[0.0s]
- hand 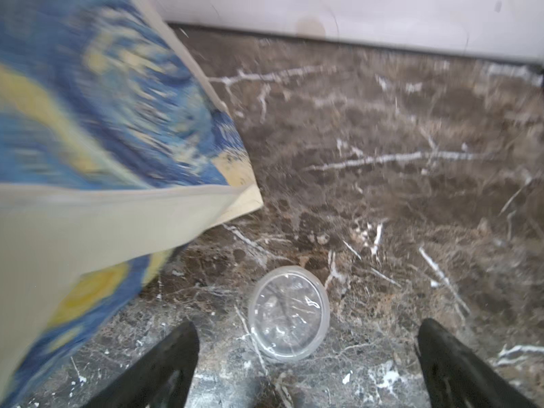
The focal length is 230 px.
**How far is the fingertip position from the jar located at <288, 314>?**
133 mm.

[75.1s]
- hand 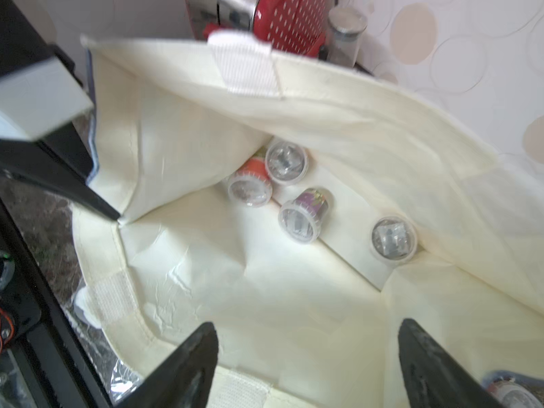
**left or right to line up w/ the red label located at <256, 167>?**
Left.

